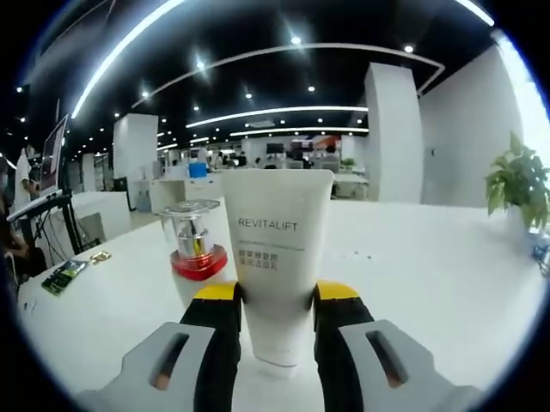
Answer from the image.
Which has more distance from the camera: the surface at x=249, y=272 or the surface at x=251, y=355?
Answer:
The surface at x=251, y=355
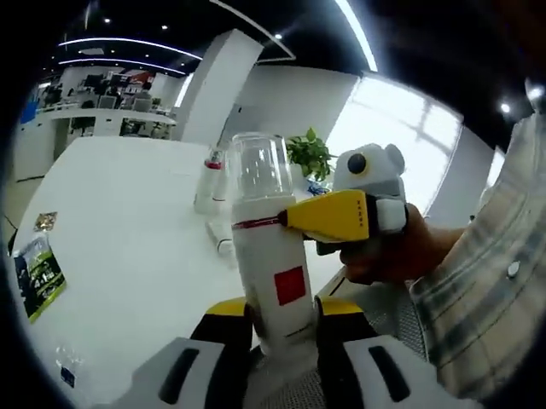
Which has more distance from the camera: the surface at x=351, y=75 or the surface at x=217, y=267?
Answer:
The surface at x=351, y=75
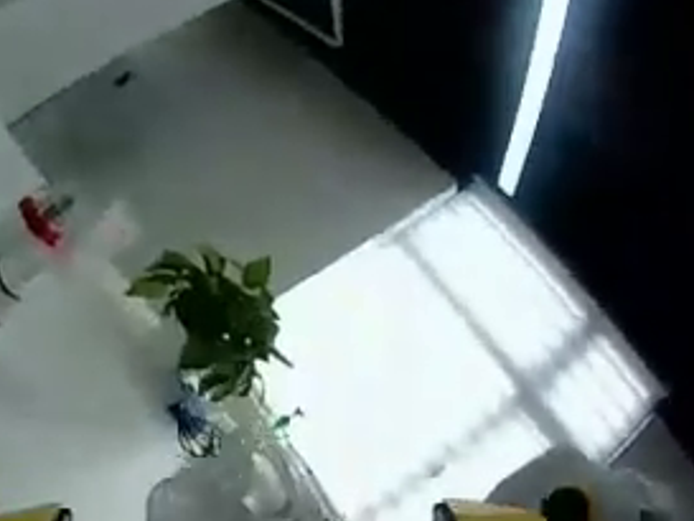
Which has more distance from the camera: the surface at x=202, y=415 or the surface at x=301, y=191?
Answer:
The surface at x=301, y=191
